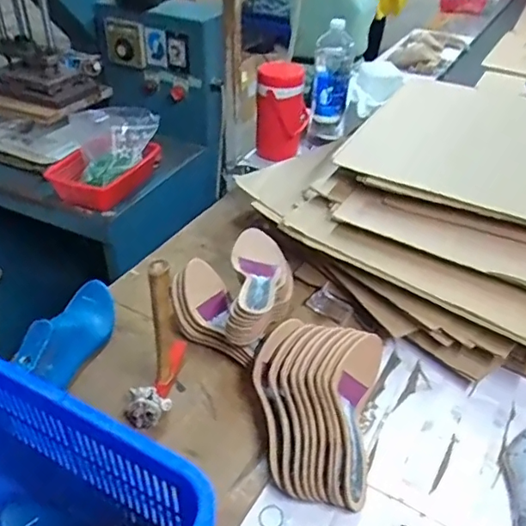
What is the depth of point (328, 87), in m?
1.224
